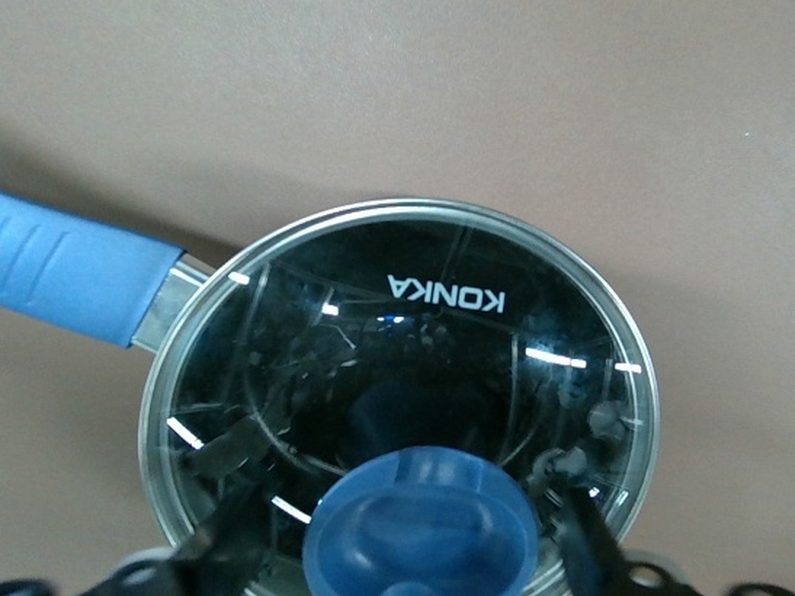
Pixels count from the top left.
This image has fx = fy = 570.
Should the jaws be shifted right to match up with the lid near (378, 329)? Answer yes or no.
no
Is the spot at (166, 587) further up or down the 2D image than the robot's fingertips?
The spot at (166, 587) is further down in the 2D image.
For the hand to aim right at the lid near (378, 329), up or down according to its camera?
Go up to aim at the lid near (378, 329).
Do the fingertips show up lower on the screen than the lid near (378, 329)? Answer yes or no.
Yes.
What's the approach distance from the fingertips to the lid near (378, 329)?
2.3 centimeters.
